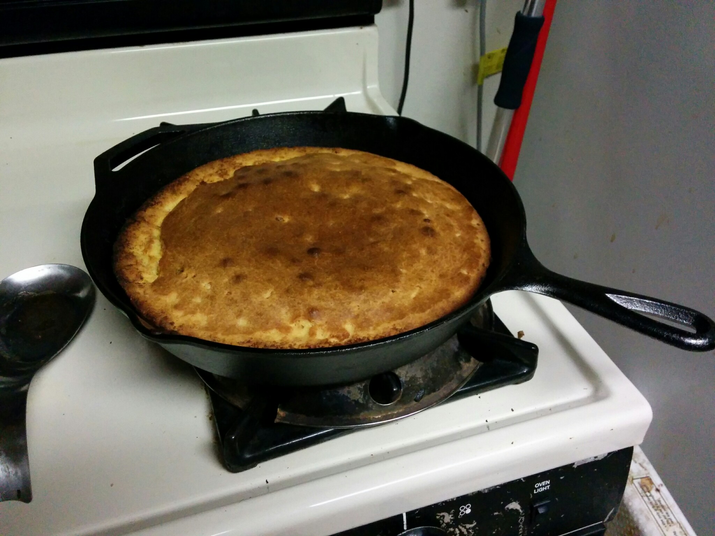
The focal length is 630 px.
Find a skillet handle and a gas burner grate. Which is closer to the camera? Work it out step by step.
Skillet handle: pixel (135, 148), depth ≈ 50.0 cm
Gas burner grate: pixel (285, 439), depth ≈ 37.9 cm
Depths: 37.9 < 50.0
Closer to the camera: gas burner grate
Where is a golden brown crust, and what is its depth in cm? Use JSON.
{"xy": [300, 250], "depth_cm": 44.6}
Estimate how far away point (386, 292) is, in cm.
42.0
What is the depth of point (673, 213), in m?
0.651
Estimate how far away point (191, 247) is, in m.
0.459
